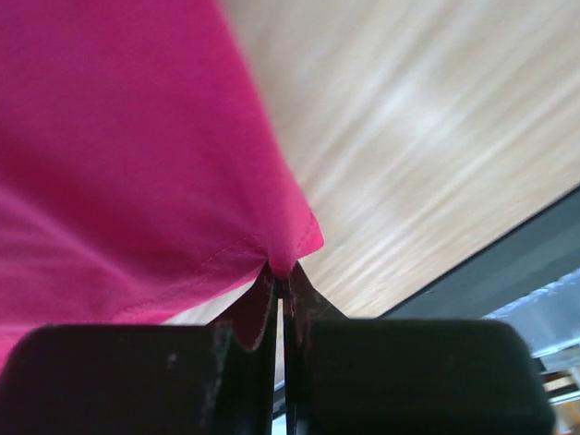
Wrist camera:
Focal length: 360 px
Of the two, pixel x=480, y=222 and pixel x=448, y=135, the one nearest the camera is pixel x=448, y=135.
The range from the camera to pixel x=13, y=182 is 8.7 cm.
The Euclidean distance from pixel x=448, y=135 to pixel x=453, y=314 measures 19.8 cm.
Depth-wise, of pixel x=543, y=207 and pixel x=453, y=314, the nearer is pixel x=543, y=207.
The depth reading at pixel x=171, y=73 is 7.7 cm.
